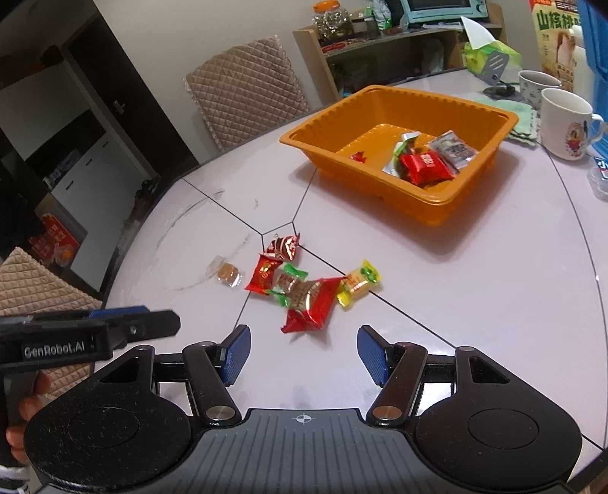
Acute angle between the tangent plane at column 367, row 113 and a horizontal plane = 74°
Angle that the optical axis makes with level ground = 44°
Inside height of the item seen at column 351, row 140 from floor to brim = 6.7 centimetres
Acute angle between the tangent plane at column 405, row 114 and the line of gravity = 15°
